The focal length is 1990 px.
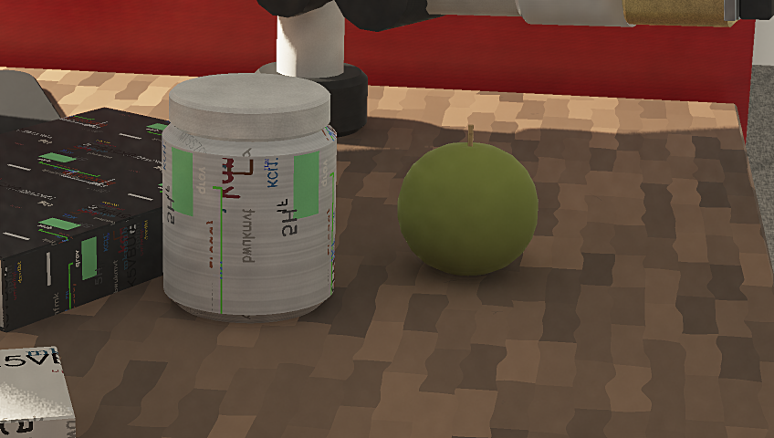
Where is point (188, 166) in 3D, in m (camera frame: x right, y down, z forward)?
(-0.086, -0.023, 0.861)

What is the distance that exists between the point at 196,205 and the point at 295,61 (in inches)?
13.29

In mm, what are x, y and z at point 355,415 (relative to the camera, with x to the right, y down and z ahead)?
(-12, 77, 781)

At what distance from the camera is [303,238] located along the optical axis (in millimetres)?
871

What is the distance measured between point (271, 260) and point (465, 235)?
10.2 centimetres

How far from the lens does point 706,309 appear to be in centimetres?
91.1

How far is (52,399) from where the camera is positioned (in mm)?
718

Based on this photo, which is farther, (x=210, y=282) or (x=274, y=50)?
(x=274, y=50)

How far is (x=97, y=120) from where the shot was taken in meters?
1.083

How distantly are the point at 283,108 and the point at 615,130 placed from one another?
16.48 inches

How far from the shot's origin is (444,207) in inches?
36.11

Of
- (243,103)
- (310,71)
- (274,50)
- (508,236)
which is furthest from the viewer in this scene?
(274,50)

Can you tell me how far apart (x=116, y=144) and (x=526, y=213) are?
0.773 ft

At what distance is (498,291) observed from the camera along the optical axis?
928 millimetres

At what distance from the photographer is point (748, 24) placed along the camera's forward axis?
1.318m

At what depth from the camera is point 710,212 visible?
1.062 meters

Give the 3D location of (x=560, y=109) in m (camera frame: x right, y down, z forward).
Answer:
(0.112, -0.070, 1.275)

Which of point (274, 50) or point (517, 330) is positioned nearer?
point (517, 330)

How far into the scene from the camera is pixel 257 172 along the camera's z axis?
85.3 cm

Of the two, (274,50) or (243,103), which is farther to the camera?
(274,50)

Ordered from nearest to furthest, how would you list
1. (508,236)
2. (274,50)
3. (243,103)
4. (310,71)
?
1. (243,103)
2. (508,236)
3. (310,71)
4. (274,50)

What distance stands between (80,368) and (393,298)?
0.530 feet

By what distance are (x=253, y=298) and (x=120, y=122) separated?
24.4 centimetres
